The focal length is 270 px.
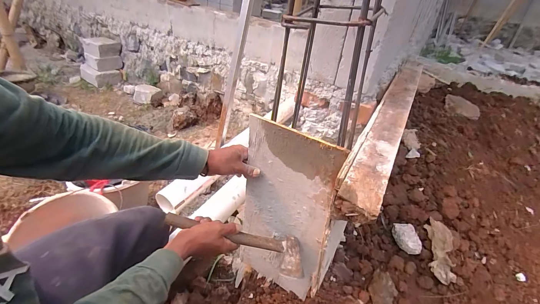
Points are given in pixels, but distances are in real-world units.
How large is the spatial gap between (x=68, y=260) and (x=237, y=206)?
1.592ft

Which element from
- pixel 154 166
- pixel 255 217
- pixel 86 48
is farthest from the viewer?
pixel 86 48

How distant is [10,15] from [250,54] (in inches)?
68.74

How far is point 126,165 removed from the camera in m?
0.43

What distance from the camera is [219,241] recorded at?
501 mm

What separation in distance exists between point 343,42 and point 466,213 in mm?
522

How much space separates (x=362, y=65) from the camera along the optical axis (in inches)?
20.67

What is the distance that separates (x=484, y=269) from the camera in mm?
593

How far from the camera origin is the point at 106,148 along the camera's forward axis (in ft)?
1.34

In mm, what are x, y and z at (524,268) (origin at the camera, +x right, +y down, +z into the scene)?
(573, 261, 598)

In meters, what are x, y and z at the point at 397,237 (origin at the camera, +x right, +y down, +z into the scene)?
(0.310, 0.208, 0.647)

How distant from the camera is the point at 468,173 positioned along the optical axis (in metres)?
0.71

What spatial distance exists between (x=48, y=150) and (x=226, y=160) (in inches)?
10.61

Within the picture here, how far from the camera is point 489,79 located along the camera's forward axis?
1142mm

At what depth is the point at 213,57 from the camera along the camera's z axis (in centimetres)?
179.1

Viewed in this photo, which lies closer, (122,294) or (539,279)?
(122,294)

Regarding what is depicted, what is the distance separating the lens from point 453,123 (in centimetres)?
85.0

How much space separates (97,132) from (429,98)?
1036 millimetres

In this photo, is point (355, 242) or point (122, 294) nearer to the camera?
point (122, 294)

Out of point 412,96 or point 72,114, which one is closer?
point 72,114

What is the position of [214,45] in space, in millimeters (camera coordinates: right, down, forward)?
(-362, -695, 1740)

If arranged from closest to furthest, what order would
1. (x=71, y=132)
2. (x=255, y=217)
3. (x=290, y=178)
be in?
(x=71, y=132) < (x=290, y=178) < (x=255, y=217)

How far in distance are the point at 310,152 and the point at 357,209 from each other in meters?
0.16
